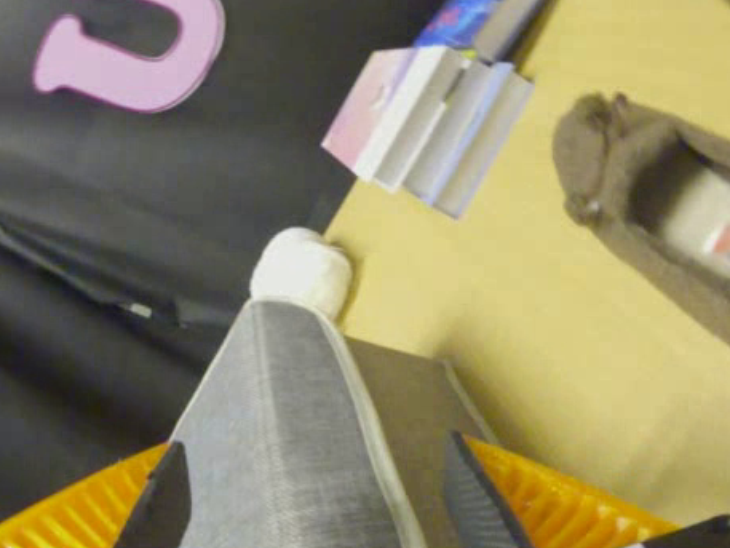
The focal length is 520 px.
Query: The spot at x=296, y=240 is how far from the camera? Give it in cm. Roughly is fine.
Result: 65
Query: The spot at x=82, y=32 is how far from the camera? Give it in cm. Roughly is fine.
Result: 71
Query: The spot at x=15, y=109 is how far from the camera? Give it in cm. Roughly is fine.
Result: 74
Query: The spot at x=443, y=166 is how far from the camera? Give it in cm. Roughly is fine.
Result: 49
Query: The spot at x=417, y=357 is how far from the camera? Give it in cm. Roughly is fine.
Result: 40
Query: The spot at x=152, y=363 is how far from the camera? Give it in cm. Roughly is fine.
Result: 88
